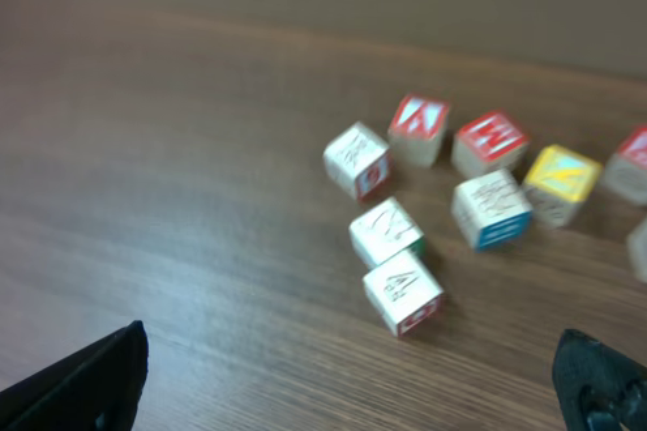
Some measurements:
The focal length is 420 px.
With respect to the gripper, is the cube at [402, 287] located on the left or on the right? right
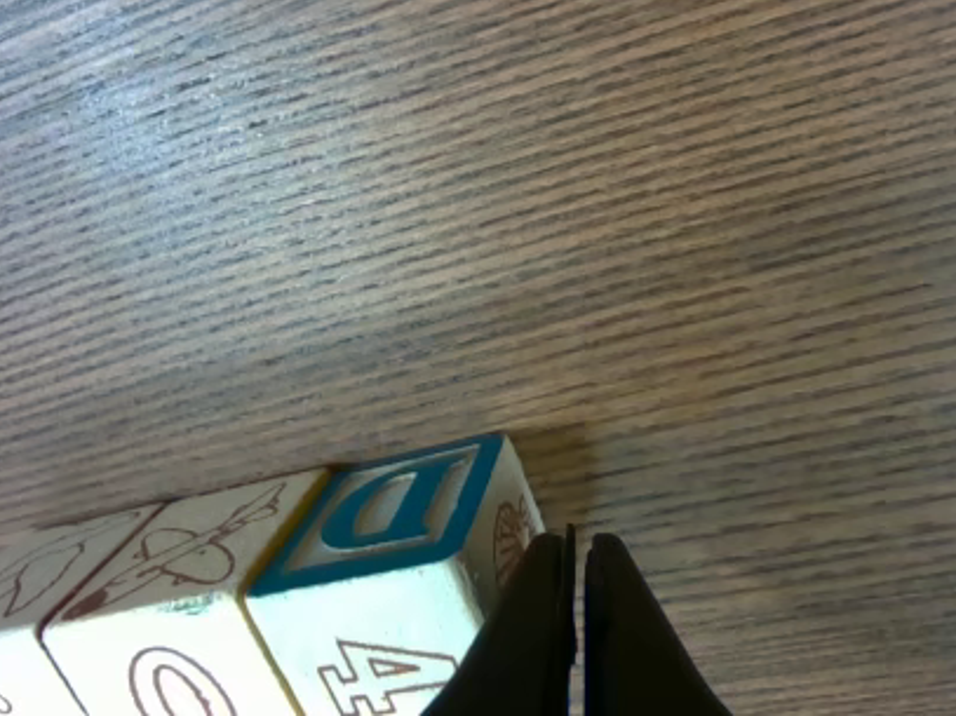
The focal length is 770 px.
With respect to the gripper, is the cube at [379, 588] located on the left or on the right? left
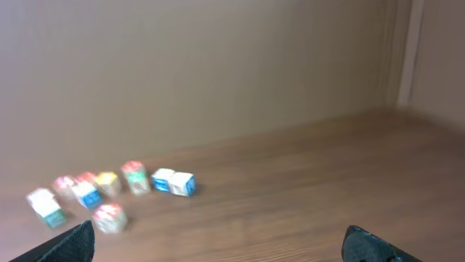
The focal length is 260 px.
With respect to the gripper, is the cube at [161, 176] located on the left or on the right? left
